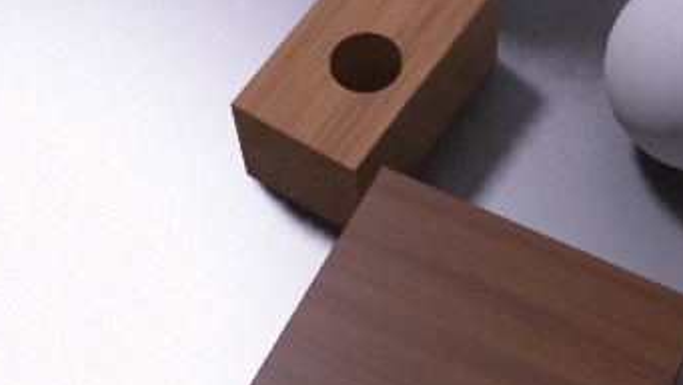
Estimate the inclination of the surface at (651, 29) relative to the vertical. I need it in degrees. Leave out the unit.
51

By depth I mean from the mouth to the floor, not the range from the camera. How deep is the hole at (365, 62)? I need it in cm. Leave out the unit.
2.5

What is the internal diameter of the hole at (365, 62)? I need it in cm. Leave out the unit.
2.4

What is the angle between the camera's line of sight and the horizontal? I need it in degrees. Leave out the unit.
59

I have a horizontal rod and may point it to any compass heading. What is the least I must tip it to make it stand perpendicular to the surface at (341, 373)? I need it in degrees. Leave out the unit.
90

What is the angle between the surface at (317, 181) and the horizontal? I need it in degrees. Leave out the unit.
90

